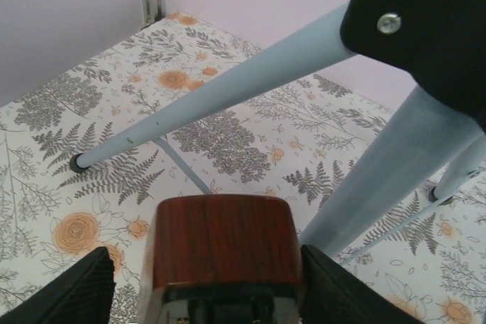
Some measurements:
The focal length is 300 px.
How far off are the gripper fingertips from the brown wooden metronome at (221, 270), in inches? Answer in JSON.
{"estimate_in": 1}
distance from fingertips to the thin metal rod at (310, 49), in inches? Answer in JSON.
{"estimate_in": 3}
